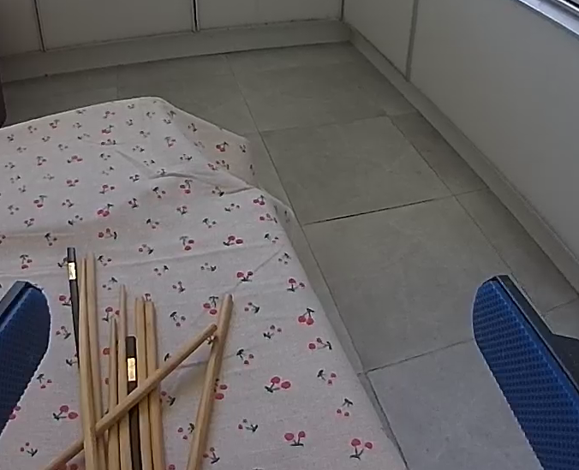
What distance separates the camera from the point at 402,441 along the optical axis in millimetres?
597

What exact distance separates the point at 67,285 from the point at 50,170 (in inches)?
6.51

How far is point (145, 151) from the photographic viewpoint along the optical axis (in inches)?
21.80

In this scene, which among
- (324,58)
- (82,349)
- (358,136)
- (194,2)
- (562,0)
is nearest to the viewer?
(82,349)

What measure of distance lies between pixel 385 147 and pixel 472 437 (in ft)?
2.05

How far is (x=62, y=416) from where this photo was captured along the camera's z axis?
1.088ft

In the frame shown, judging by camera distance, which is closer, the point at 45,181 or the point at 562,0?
the point at 45,181

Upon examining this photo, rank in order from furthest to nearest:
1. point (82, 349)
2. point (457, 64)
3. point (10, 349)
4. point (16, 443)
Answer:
1. point (457, 64)
2. point (82, 349)
3. point (16, 443)
4. point (10, 349)

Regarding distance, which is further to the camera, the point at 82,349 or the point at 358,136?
the point at 358,136

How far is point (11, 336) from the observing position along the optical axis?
9.4cm

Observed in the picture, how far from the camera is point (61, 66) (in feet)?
4.00

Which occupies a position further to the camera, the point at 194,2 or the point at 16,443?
the point at 194,2

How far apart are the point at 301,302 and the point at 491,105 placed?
58.2 cm

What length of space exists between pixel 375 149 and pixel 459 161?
174 millimetres

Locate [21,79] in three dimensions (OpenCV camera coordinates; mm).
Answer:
(-701, -387, 1210)

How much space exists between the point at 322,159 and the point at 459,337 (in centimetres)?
45.9

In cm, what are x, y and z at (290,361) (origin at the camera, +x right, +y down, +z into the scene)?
(0.2, 9.3, 38.0)

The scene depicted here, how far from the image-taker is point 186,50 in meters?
1.30

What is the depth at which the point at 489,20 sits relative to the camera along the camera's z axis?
761 millimetres

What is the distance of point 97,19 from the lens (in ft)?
3.81

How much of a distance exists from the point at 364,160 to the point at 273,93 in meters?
0.32

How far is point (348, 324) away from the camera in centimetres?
72.8

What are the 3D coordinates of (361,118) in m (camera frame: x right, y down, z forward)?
(0.159, -0.251, 1.126)
